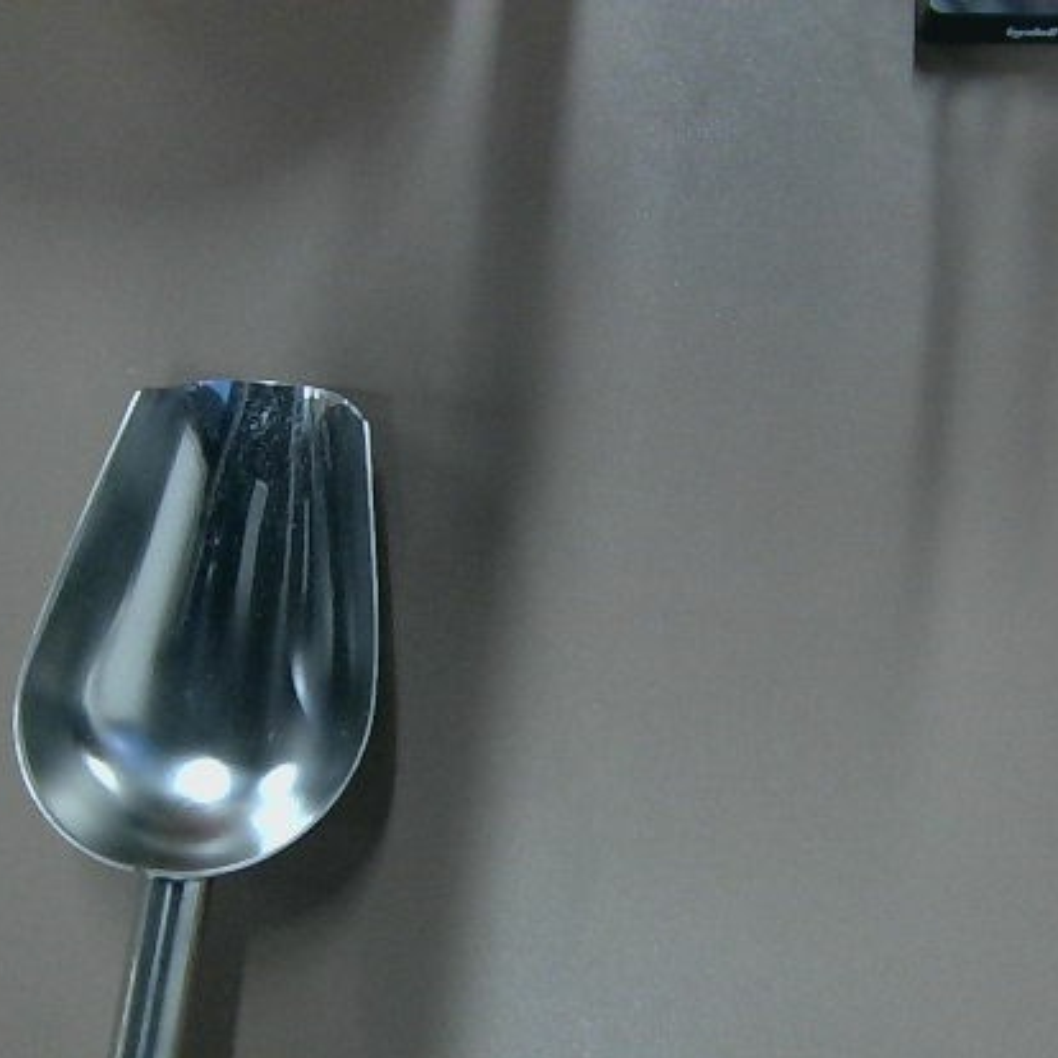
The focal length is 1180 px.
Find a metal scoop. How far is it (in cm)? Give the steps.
Position in the image: (198, 688)
Edges: (15, 735), (293, 839)
Size in pixels = √((293 - 15)² + (839 - 735)²) = 297 px
Actual size ≈ 7.7 cm
Distance from the camera = focal length · actual size / size in pixels = 1180 · 7.7 / 297 = 30.6 cm
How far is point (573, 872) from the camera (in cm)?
35.6
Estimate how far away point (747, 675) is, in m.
0.36
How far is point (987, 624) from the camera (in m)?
0.36
